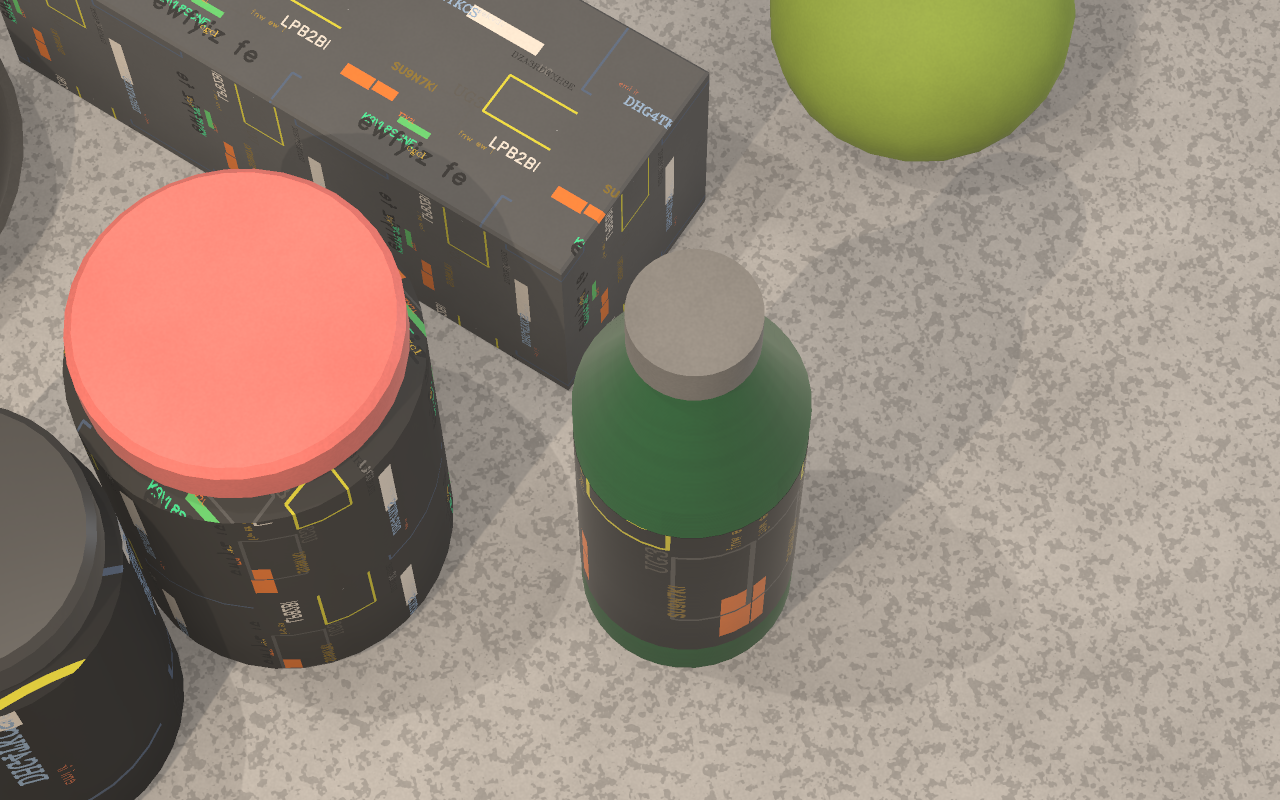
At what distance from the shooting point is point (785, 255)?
0.833m

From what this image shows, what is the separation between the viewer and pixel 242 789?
2.539ft

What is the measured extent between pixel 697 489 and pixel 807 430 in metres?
0.031

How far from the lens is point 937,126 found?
0.797 m

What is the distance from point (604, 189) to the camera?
75.9 cm

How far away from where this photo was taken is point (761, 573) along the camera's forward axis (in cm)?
73.9

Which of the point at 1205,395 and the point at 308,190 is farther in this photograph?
the point at 1205,395

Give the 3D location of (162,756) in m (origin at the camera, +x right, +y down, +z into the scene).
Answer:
(-0.120, 0.089, 0.766)

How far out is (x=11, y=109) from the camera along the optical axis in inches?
31.94

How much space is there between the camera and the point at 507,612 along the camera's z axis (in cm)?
79.2

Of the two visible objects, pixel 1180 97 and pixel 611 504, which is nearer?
pixel 611 504

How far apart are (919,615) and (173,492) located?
21.0cm

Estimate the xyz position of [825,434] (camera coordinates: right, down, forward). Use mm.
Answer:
(49, 9, 812)

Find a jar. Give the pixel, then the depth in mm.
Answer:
[262, 415], 674 mm

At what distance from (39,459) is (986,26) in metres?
0.269

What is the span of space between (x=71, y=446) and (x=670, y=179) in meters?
0.174

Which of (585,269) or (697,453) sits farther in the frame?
(585,269)

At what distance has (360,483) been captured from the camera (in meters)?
0.691
